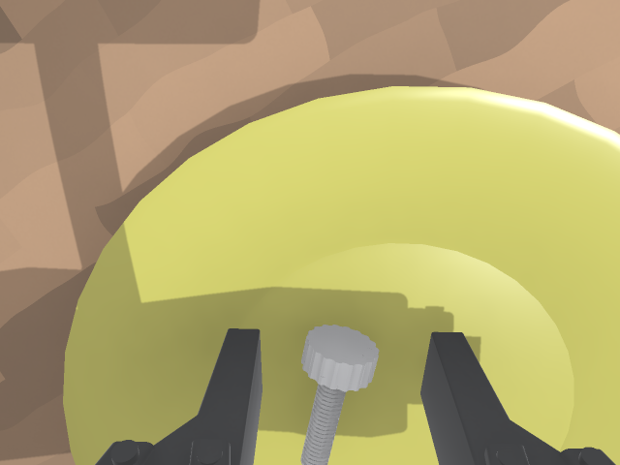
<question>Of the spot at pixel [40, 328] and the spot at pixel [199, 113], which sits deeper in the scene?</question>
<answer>the spot at pixel [40, 328]</answer>
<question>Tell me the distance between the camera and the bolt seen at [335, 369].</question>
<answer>11.0 centimetres</answer>
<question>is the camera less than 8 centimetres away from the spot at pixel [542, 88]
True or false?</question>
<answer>false</answer>
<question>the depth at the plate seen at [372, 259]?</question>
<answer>12.2 centimetres</answer>
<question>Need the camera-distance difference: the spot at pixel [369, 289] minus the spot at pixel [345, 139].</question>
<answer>2.3 centimetres</answer>
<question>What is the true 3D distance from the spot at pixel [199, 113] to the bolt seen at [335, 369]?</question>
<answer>7.3 centimetres</answer>
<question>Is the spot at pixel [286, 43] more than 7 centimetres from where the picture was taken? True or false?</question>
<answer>true</answer>
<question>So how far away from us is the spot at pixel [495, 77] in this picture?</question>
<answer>11.1 centimetres</answer>
